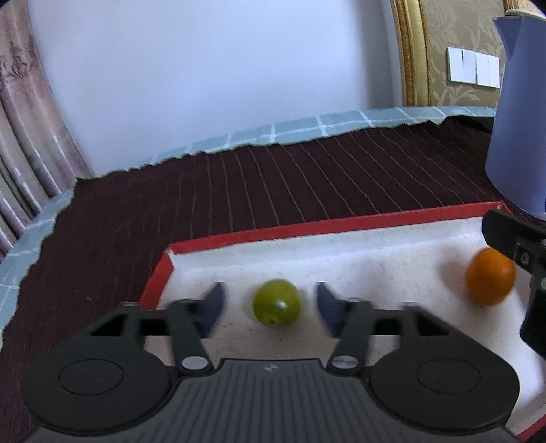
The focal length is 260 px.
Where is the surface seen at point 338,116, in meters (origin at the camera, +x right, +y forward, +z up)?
(0.131, 0.456, 0.217)

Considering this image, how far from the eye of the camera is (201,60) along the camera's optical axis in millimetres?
599

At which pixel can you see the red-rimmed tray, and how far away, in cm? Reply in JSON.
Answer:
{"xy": [239, 239], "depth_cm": 21.1}

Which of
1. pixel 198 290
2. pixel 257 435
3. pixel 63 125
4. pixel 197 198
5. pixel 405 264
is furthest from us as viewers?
pixel 63 125

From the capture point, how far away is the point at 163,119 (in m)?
0.740

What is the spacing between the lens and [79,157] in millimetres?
851

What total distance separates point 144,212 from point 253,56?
52.2 centimetres

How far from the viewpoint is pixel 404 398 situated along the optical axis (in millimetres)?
43

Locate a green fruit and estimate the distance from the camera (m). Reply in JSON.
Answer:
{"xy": [276, 302], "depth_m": 0.162}

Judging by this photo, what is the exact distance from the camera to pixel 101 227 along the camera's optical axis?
0.345m

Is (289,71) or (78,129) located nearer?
(289,71)

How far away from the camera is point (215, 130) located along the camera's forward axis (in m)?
0.756

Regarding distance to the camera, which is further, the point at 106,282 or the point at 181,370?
the point at 106,282

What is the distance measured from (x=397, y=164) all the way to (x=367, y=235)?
0.506 ft

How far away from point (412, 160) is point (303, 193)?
0.158 m

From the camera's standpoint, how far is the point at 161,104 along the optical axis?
702mm

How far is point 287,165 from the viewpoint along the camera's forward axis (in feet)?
1.116

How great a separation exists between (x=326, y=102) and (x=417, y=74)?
27.5 cm

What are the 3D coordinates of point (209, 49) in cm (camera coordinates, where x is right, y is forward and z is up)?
(-17.2, 57.4, 49.6)
